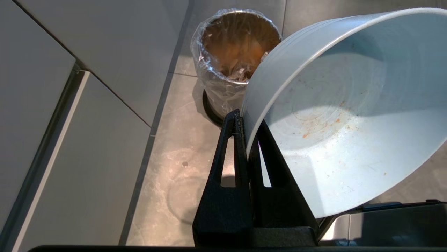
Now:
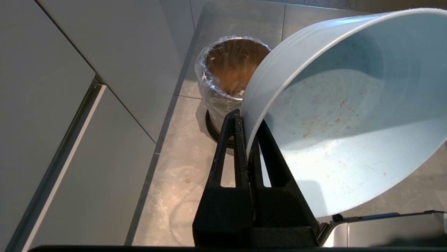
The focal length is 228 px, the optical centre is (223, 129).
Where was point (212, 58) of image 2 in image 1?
[209, 34]
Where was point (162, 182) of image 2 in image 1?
[159, 165]
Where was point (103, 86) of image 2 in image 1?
[86, 72]
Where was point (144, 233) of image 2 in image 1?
[142, 217]
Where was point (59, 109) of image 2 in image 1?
[34, 105]
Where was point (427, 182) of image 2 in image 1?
[428, 164]
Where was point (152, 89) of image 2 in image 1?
[144, 70]
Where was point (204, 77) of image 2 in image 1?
[200, 57]
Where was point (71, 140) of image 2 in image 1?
[53, 137]
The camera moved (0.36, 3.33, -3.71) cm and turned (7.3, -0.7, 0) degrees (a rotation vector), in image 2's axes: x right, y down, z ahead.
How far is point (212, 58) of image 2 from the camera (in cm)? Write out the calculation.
Same point in image 1: (209, 34)
Lens distortion: small
Corrected for the turn = (209, 34) rotated by (-7.3, 0.7, 0) degrees = (212, 67)
Disparity in y = 67 - 58 = 9 px, too small to triangulate
Estimated depth ~ 61.8 cm
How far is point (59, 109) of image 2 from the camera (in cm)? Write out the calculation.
Same point in image 1: (34, 105)
Lens distortion: small
Corrected for the turn = (34, 105) rotated by (-7.3, 0.7, 0) degrees = (40, 134)
Disparity in y = 134 - 109 = 25 px
Pixels from centre = 134 - 129 = 5 px
Depth = (focal length * move down - pixels from centre * move ahead) / disparity = (228 * 3.33 - 5 * (-3.71)) / 25 = (759.24 - (-18.55)) / 25 = 777.79 / 25 = 31.1 cm
